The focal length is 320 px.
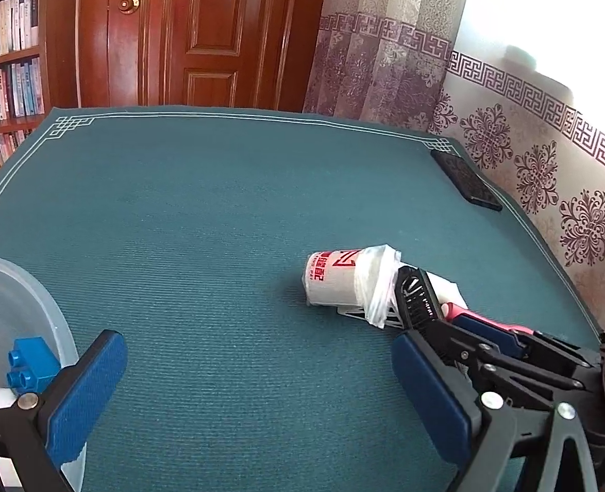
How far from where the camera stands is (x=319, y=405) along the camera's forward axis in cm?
17.0

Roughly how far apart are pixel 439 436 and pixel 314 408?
10.9 centimetres

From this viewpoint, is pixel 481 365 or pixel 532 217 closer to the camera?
pixel 481 365

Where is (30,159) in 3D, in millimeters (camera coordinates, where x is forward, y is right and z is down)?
(276, -336, -110)

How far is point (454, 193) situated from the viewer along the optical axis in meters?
0.42

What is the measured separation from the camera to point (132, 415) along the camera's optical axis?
136 millimetres

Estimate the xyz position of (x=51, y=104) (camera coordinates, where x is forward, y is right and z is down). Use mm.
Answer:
(667, -749, -439)

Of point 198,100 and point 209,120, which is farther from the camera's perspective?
point 198,100

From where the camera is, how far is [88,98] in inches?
34.47

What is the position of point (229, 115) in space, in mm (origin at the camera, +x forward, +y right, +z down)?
(452, -110, -203)

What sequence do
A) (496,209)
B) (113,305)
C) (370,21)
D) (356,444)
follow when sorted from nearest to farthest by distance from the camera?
(356,444) < (113,305) < (496,209) < (370,21)

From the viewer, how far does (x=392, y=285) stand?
20.6 cm

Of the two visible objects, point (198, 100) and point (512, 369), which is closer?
point (512, 369)

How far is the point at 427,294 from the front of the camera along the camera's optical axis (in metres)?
0.20

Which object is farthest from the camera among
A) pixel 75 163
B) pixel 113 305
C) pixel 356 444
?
pixel 75 163

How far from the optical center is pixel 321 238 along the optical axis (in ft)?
0.92

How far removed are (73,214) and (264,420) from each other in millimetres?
238

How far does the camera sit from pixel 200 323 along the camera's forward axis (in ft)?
0.63

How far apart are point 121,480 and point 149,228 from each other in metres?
0.20

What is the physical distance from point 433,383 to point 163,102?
117.3 cm

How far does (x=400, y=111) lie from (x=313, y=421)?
0.59 m

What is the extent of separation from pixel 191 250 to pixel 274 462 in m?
0.17

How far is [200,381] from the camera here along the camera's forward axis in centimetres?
16.3
